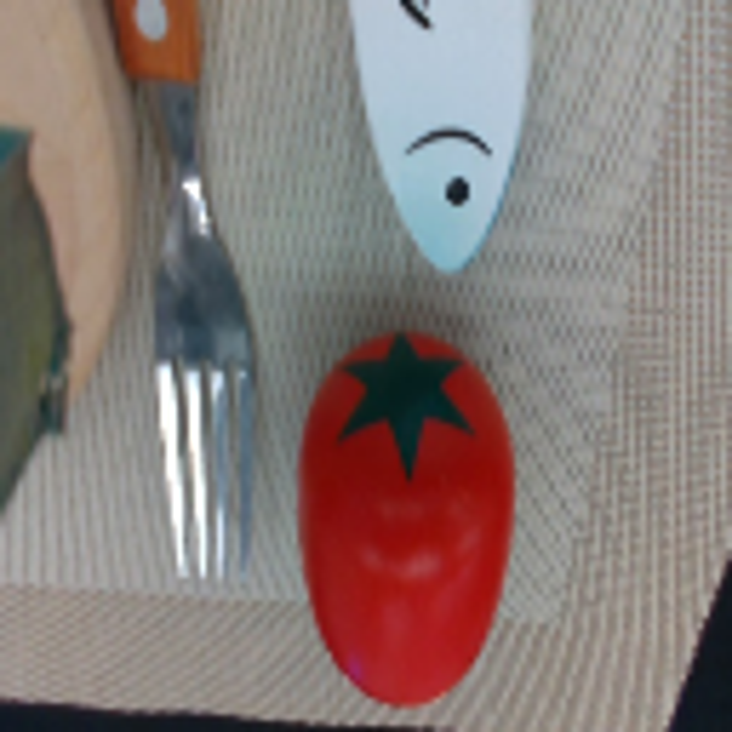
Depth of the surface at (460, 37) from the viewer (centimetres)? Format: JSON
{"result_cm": 11.4}
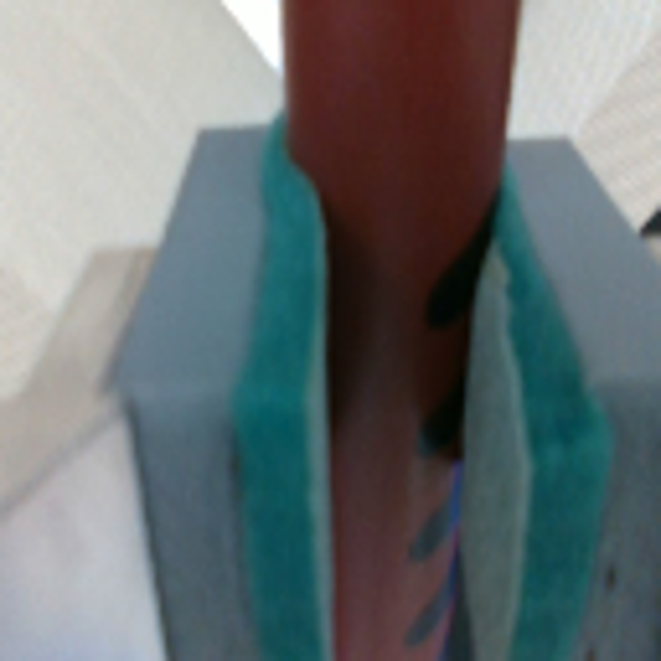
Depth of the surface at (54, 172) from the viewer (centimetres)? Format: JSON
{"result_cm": 23.5}
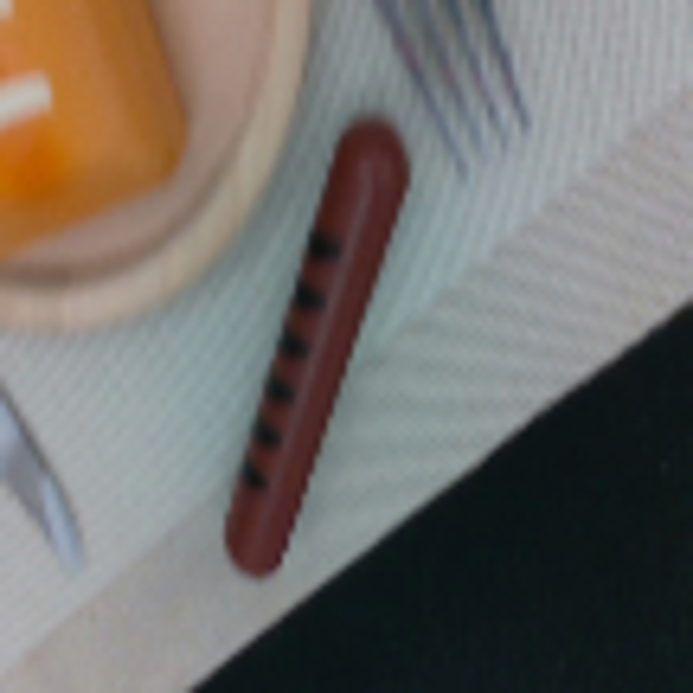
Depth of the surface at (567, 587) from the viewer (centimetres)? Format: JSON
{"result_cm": 24.5}
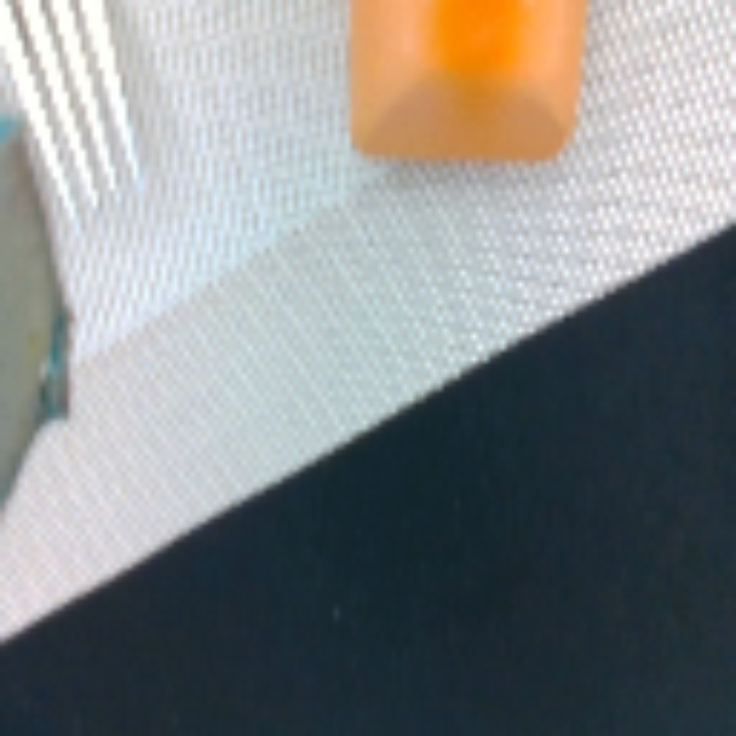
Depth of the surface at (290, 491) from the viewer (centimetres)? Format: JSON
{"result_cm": 18.7}
